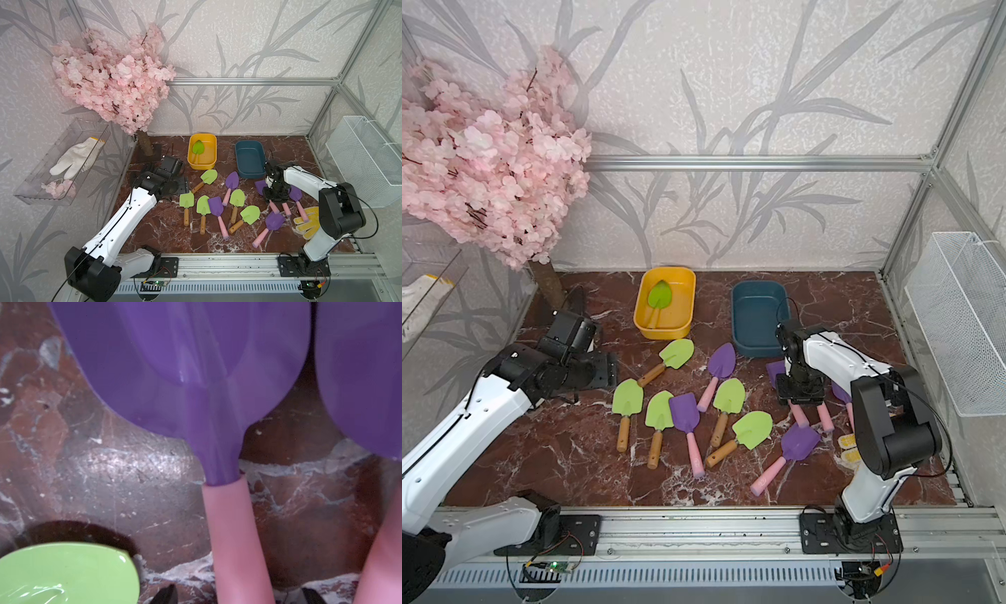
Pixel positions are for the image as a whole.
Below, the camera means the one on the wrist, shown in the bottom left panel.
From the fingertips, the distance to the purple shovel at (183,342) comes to 91 millimeters.
